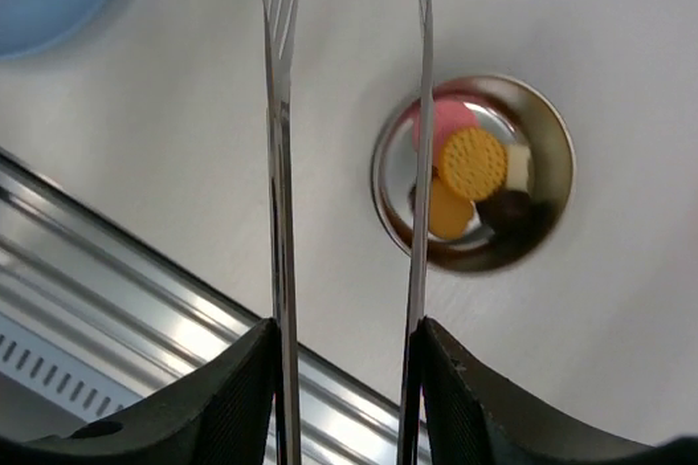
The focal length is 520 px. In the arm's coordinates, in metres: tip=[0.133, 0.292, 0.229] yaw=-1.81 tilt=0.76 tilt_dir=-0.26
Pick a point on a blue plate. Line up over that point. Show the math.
Blue plate: pixel (56, 0)
Going straight down, the gripper lands at: (343, 247)
Error right in the picture ~ -0.186 m
Error up in the picture ~ 0.158 m
Picture right, in the arm's axes = (cos(yaw), sin(yaw)) = (cos(-1.81), sin(-1.81)) = (-0.237, -0.972)
Picture up, in the arm's axes = (-sin(yaw), cos(yaw)) = (0.972, -0.237)
Move = error right * picture right + error up * picture up = -0.186 * (-0.237, -0.972) + 0.158 * (0.972, -0.237) = (0.198, 0.143) m
Goal = tip + move = (0.133, 0.292) + (0.198, 0.143) = (0.331, 0.435) m
Distance to move = sqrt(0.198**2 + 0.143**2) = 0.244 m
Lined up before moving (within 0.02 m)? 0.244 >= 0.02, so no
